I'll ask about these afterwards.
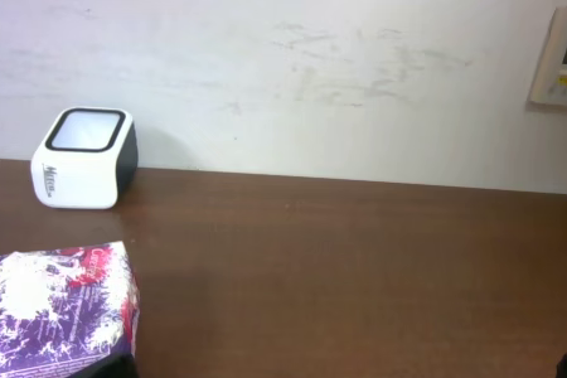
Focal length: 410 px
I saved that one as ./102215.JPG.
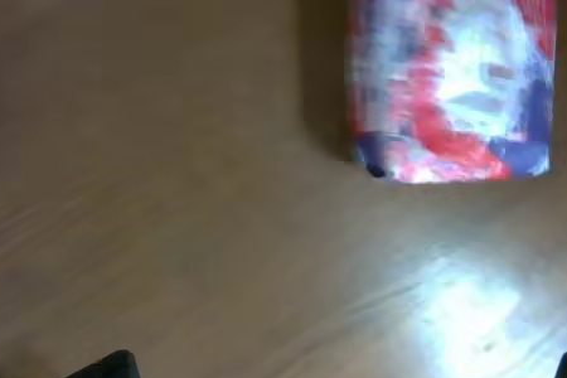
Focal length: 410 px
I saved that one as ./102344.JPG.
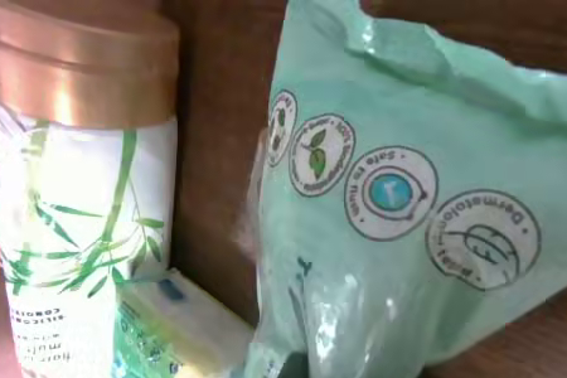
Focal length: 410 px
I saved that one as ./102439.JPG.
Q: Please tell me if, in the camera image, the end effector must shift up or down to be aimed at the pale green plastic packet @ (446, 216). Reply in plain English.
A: For the jaws to point directly at the pale green plastic packet @ (446, 216), the camera frame direction is up.
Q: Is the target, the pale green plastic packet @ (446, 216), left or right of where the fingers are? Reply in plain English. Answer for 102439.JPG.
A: To reach the pale green plastic packet @ (446, 216), the hand has to go right.
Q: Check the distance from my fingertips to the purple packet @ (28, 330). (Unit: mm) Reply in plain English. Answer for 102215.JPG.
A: The gap between the jaw tips and the purple packet @ (28, 330) is about 235 mm.
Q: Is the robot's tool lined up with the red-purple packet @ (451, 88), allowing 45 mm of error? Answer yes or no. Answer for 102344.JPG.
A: no
